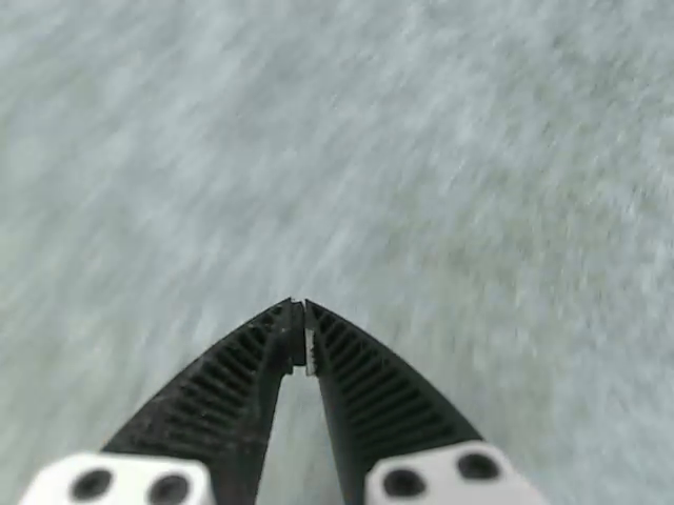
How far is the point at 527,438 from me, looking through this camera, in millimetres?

Approximately 198 millimetres.

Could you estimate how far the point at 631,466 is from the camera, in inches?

Maybe 8.2 inches.

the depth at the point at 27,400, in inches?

Close to 6.5 inches.

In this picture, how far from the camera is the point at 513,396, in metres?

0.194 metres or so.

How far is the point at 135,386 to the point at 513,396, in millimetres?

Best guess: 145 millimetres.

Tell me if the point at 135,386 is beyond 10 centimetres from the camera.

yes

